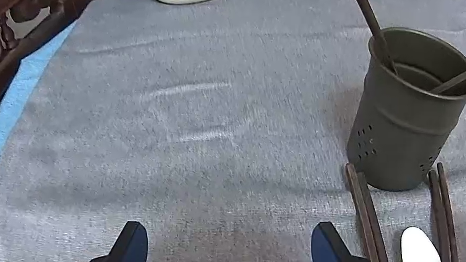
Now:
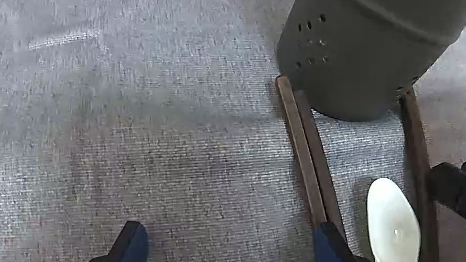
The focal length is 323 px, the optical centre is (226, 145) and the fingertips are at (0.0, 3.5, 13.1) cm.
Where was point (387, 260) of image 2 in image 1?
out of view
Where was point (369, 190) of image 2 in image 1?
[402, 235]
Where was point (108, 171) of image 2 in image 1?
[243, 219]
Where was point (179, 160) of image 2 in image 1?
[287, 214]
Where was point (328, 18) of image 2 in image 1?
[373, 127]
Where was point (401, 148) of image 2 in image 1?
[429, 206]
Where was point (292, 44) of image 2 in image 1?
[355, 144]
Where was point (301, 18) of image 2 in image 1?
[359, 127]
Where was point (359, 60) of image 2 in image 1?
[395, 151]
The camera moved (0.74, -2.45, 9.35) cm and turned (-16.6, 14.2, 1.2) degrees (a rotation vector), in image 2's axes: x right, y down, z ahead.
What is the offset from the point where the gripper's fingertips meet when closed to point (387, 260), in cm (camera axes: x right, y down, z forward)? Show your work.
Match in image 1: out of view, so can't triangulate
Estimated depth ≈ 12.7 cm
Right of the camera ≈ 7.3 cm
Down from the camera ≈ 5.2 cm
Offset = (right, down, depth) − fingertips = (7.3, 5.2, 12.7) − (0.0, 3.5, 13.1) = (7.3, 1.7, -0.4) cm
Between the fingers? no
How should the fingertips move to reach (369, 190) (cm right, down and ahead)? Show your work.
Match in image 1: (402, 235)
Lens distortion: too large to triangulate
Estimated depth ≈ 13.9 cm
Right of the camera ≈ 6.7 cm
Down from the camera ≈ 2.1 cm
Offset = (right, down, depth) − fingertips = (6.7, 2.1, 13.9) − (0.0, 3.5, 13.1) = (6.7, -1.4, 0.8) cm
Between the fingers? no
